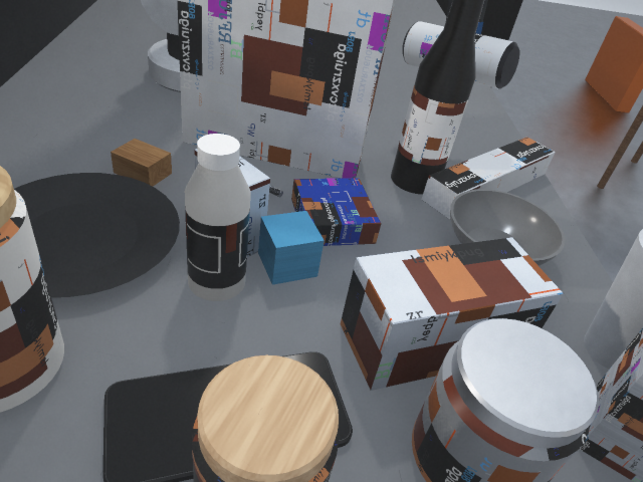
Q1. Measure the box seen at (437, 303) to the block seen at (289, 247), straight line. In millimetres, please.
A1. 139

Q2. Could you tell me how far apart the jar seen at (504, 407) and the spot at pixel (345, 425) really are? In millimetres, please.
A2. 122

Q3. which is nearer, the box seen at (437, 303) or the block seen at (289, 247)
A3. box

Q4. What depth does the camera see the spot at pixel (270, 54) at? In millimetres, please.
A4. 541

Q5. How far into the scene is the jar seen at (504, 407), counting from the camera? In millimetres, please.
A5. 278

